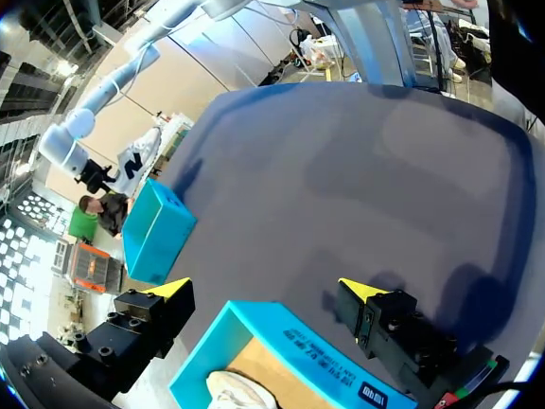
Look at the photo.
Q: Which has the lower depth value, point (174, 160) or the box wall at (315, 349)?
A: the box wall at (315, 349)
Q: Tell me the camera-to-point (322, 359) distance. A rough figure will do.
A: 220 millimeters
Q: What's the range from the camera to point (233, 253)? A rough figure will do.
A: 498 millimeters
